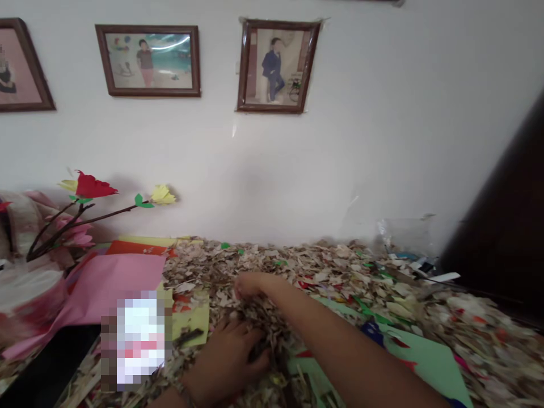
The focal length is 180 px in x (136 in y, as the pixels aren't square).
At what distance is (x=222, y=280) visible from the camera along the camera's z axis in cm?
44.6

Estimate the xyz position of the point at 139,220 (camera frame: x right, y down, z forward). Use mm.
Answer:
(-400, 65, 463)

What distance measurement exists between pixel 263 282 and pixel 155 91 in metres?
0.55

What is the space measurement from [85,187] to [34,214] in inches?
6.22

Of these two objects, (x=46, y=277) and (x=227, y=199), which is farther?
(x=227, y=199)

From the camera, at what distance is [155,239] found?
477mm

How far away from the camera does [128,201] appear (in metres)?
0.42

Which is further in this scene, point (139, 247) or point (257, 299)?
point (139, 247)

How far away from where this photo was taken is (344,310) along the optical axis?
426mm

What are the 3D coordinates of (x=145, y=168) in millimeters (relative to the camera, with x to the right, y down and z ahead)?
(-329, -126, 404)

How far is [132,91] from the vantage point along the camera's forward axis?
319mm

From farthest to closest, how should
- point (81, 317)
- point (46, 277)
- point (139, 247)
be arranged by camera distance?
point (139, 247) > point (81, 317) > point (46, 277)

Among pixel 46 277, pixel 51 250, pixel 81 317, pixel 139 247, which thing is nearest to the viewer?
pixel 46 277

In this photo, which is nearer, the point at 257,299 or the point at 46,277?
the point at 46,277

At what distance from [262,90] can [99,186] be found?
1.435 ft

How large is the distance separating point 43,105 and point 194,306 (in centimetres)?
65.9

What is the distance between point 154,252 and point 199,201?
0.23 m

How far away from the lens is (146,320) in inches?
13.48

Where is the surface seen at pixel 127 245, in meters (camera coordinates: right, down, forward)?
(-0.415, 0.161, 0.432)

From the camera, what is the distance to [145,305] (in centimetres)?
34.1

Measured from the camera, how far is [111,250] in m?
0.42

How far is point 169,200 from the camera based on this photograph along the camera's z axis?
401 mm

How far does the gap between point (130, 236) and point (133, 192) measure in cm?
19.5
